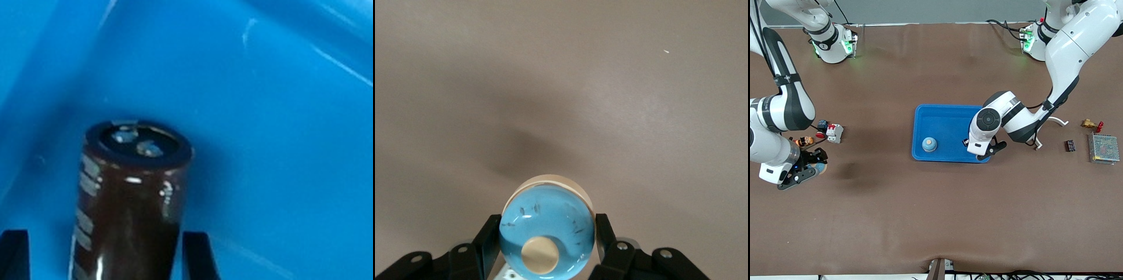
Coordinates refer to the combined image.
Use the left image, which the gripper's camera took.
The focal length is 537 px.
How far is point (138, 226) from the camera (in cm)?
13.5
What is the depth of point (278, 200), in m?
0.160
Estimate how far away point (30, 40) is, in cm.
12.3
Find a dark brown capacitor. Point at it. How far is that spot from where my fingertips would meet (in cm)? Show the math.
Where the fingertips would meet: pixel (103, 278), depth ≈ 16.4 cm
Dark brown capacitor: pixel (130, 236), depth ≈ 13.6 cm
Ahead = object depth − fingertip depth = 13.6 − 16.4 = -2.8 cm
Right of the fingertips ≈ 0.9 cm
Down from the fingertips ≈ -2.1 cm
Distance = √(ahead² + right² + down²) = √((-2.8)² + 0.9² + (-2.1)²) = 3.6 cm
